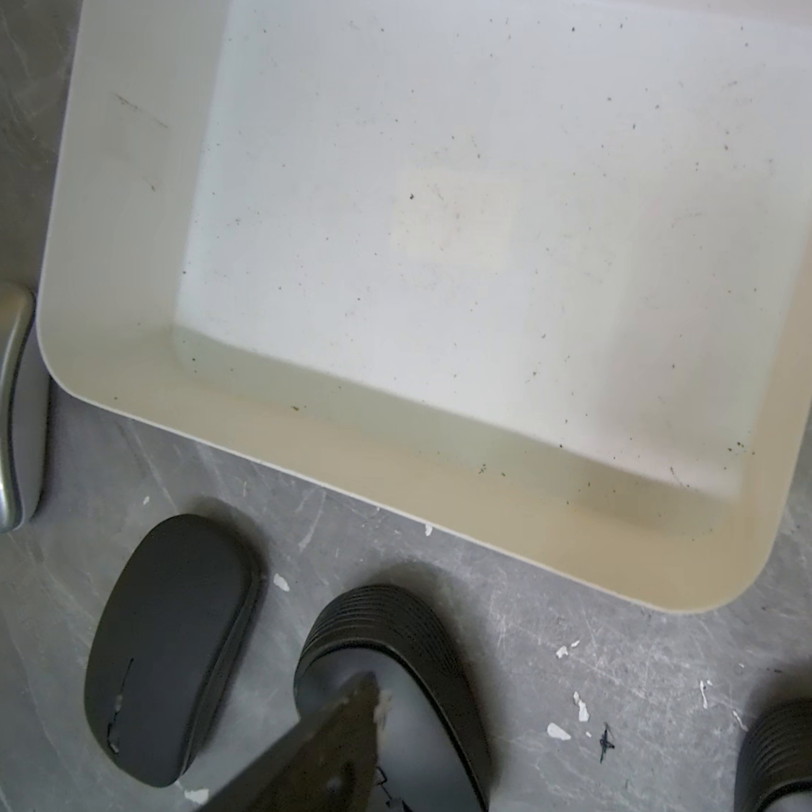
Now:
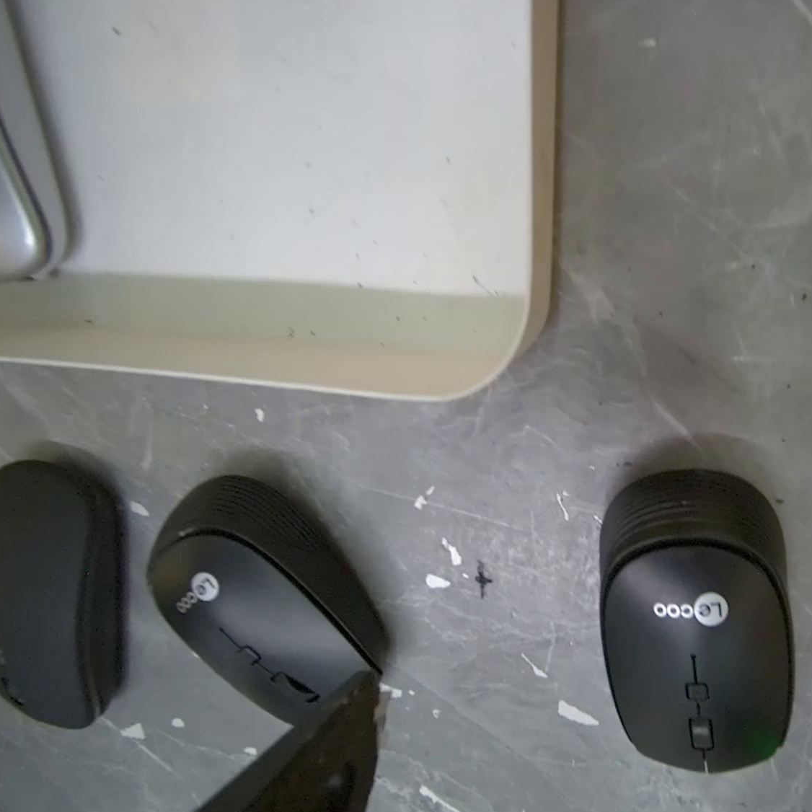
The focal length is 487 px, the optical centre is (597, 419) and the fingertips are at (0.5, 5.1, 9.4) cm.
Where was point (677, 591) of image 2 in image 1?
out of view
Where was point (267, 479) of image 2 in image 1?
[420, 593]
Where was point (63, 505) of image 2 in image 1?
[222, 571]
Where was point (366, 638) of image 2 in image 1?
[483, 777]
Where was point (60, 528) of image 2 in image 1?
[213, 591]
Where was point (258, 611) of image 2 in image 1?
[397, 732]
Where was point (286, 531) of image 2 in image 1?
[436, 655]
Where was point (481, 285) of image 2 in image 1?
[676, 476]
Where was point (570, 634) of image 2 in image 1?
out of view
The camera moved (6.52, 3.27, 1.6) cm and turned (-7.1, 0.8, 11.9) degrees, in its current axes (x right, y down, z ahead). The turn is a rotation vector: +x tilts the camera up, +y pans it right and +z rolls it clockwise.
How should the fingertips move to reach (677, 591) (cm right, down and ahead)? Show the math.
In image 1: out of view, so can't triangulate
Depth by eye ≈ 13.8 cm
Right of the camera ≈ 2.3 cm
Down from the camera ≈ 4.6 cm
Offset = (right, down, depth) − fingertips = (2.3, 4.6, 13.8) − (0.5, 5.1, 9.4) = (1.8, -0.5, 4.4) cm
Between the fingers? no
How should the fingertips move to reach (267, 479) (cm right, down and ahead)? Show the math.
In image 1: (420, 593)
Lens distortion: small
Without the rotation = (420, 593) rotated by (7.1, -0.8, -11.9) degrees = (452, 560)
Disparity in x = 452 − 267 = 185 px
Pixels from centre = 452 − 597 = -145 px
Depth = (focal length × move right − pixels from centre × move ahead) ÷ disparity = (487 × 6.52 − (-145) × 1.6) ÷ 185 = (3175.24 − (-232)) ÷ 185 = 3407.24 ÷ 185 = 18.4 cm
Right of the camera ≈ -12.5 cm
Down from the camera ≈ 2.1 cm
Offset = (right, down, depth) − fingertips = (-12.5, 2.1, 18.4) − (0.5, 5.1, 9.4) = (-13.0, -3.0, 9.0) cm
Between the fingers? no
